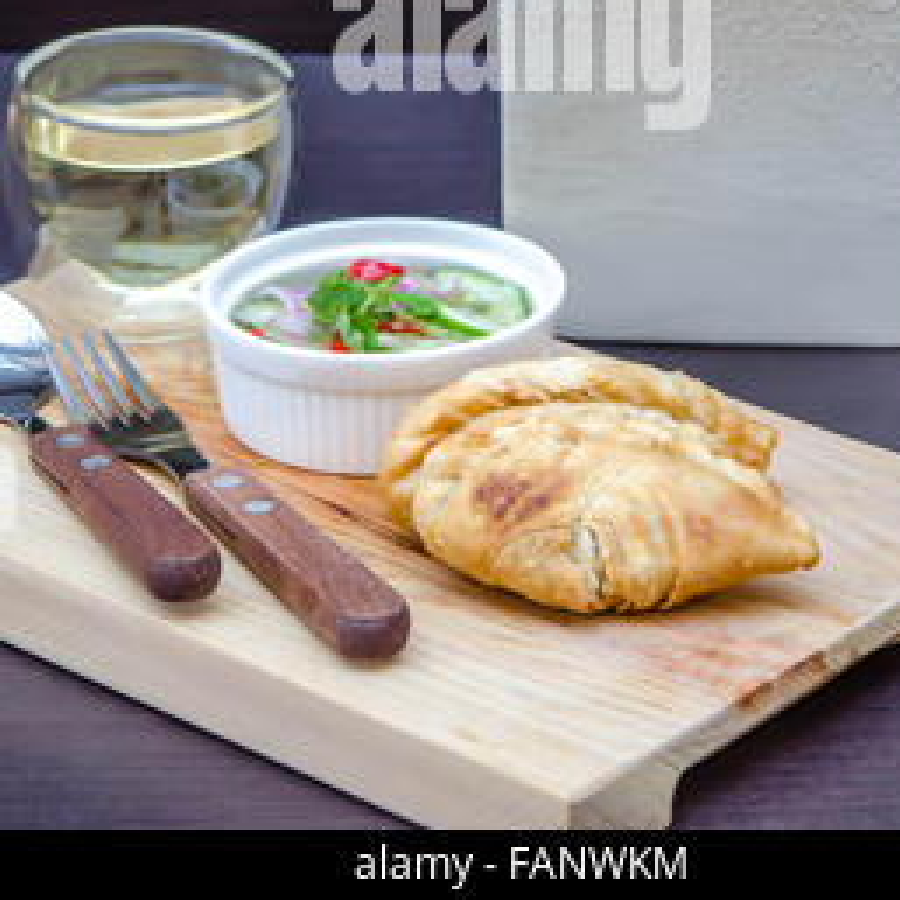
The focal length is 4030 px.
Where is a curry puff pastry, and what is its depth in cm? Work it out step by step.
Position in the image: (593, 485)
Opposite edges: (386, 457), (807, 523)
Size in pixels = sqrt((807 - 386)^2 + (523 - 457)^2) = 426 px
Real size ≈ 10.0 cm
Depth = focal length * real size / size in pixels = 4030 * 10.0 / 426 = 94.6 cm
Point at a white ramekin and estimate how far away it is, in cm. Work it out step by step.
Position in the image: (358, 383)
Opposite edges: (218, 393), (555, 260)
Size in pixels = sqrt((555 - 218)^2 + (393 - 260)^2) = 362 px
Real size ≈ 9.2 cm
Depth = focal length * real size / size in pixels = 4030 * 9.2 / 362 = 102.4 cm
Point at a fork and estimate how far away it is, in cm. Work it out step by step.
Position in the image: (232, 502)
Opposite edges: (50, 348), (397, 649)
Size in pixels = sqrt((397 - 50)^2 + (649 - 348)^2) = 459 px
Real size ≈ 10.9 cm
Depth = focal length * real size / size in pixels = 4030 * 10.9 / 459 = 95.7 cm
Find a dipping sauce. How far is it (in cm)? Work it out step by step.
Position in the image: (383, 306)
Opposite edges: (232, 313), (530, 302)
Size in pixels = sqrt((530 - 232)^2 + (313 - 302)^2) = 298 px
Real size ≈ 7.7 cm
Depth = focal length * real size / size in pixels = 4030 * 7.7 / 298 = 104.1 cm
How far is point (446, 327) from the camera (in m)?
1.044
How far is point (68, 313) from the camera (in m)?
1.133
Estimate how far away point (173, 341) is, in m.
1.109
